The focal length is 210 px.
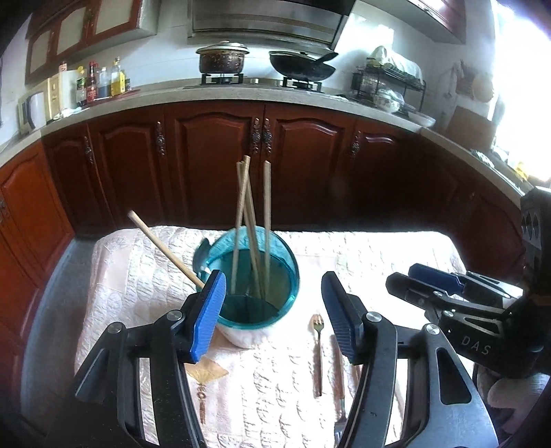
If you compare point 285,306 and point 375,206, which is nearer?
point 285,306

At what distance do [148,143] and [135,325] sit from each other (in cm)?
74.3

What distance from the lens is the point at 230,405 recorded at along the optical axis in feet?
0.66

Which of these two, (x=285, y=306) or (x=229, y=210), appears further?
(x=229, y=210)

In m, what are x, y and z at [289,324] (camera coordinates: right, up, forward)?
(0.026, -0.157, 0.311)

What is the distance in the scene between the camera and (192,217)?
1000mm

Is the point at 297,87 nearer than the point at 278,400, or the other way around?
the point at 278,400

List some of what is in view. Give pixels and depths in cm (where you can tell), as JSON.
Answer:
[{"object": "dish rack", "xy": [389, 86], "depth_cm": 105.6}, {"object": "wooden-handled spoon", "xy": [162, 246]}, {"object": "wok", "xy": [301, 67], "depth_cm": 74.9}, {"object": "red-brown cabinets", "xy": [214, 162], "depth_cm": 83.6}, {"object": "small fork", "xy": [318, 345], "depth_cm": 28.5}, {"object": "pot", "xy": [222, 60], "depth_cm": 69.1}]

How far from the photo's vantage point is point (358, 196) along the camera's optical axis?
104.5 cm

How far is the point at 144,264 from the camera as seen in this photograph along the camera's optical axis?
1.055 feet

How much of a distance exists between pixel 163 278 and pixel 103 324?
142 mm

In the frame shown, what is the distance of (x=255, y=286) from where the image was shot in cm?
27.4

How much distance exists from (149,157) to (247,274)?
77.7cm

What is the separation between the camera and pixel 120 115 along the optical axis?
61.3 centimetres

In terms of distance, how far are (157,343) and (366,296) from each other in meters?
0.38

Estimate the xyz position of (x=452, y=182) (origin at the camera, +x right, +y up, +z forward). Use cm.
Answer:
(78.4, 19.0, 66.2)

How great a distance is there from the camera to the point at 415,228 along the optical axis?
3.064 feet

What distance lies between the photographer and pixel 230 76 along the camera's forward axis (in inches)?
33.75
